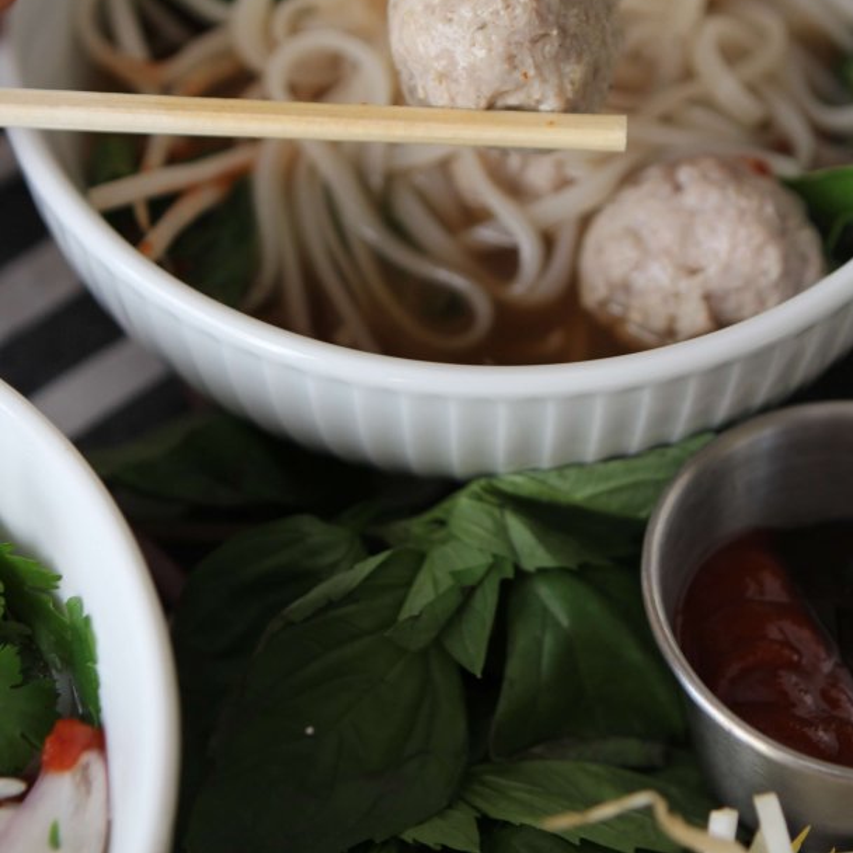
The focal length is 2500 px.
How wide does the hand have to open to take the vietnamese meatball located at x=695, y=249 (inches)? 1.4in.
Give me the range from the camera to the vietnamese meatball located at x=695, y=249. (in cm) 35.9cm.
